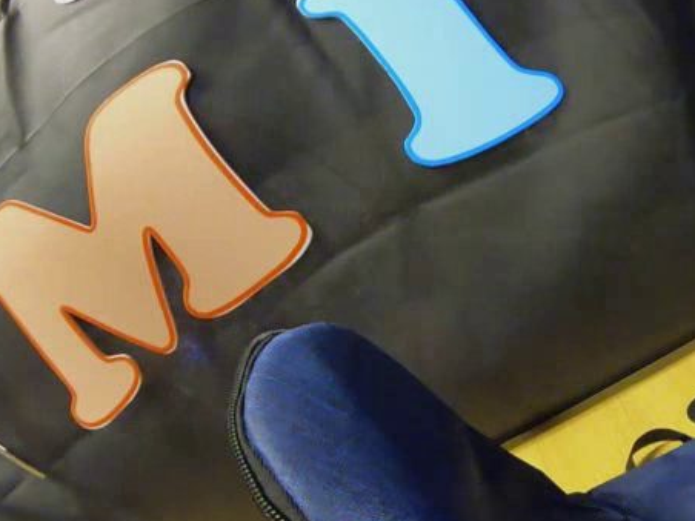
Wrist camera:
| camera range to the spot at pixel (605, 326) | 49.1 cm. |
| range to the spot at pixel (216, 137) | 49.0 cm. |
| the spot at pixel (340, 455) depth (from camera) | 12.2 cm. |
| depth to the spot at pixel (209, 180) | 49.4 cm. |
| distance camera to the spot at pixel (538, 318) | 49.5 cm. |
| the spot at pixel (177, 255) distance from viewpoint | 50.2 cm. |
